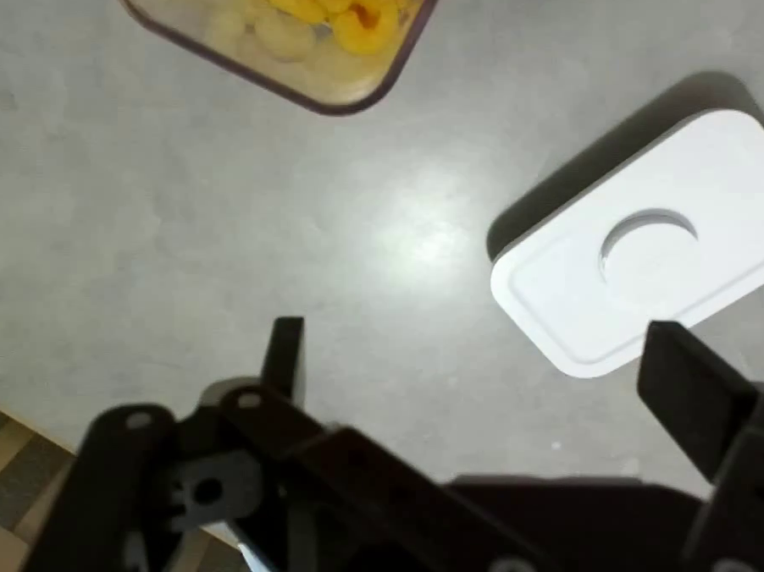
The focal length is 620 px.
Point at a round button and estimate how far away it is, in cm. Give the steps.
Pixel: (650, 247)
Opposite edges: (627, 301), (671, 213)
Size in the image = sqrt((671 - 627)^2 + (301 - 213)^2) = 98 px
Actual size: about 5.6 cm
Distance from the camera = focal length * actual size / size in the image = 620 * 5.6 / 98 = 35.4 cm
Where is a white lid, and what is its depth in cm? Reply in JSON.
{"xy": [698, 222], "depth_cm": 35.3}
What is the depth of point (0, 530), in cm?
49.4
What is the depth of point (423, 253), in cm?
39.7
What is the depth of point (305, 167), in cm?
38.1
